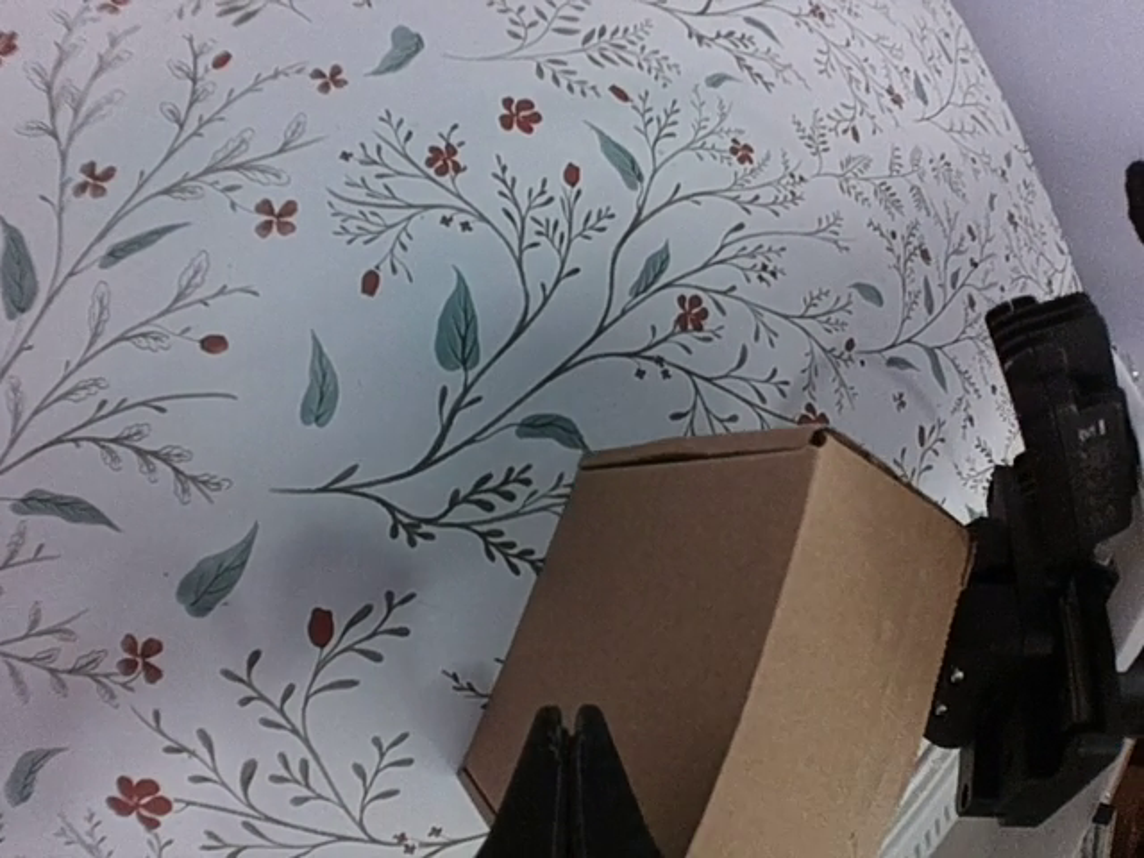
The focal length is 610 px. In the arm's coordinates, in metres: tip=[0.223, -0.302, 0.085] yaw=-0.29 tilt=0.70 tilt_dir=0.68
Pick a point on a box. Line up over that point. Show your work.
Box: pixel (744, 594)
Spot straight below the gripper: (443, 634)
Offset right in the image ≈ 0.035 m
Offset up in the image ≈ 0.022 m
Image right, in the arm's axes = (cos(yaw), sin(yaw)) = (cos(-0.29), sin(-0.29)) = (0.958, -0.286)
Image up, in the arm's axes = (-sin(yaw), cos(yaw)) = (0.286, 0.958)
Move = offset right × image right + offset up × image up = 0.035 × (0.958, -0.286) + 0.022 × (0.286, 0.958) = (0.040, 0.011) m
Target = tip + move = (0.223, -0.302) + (0.040, 0.011) = (0.263, -0.291) m
Length of the move = √(0.040² + 0.011²) = 0.041 m
Lined up already (within 0.02 m)? 0.041 ≥ 0.02, so no
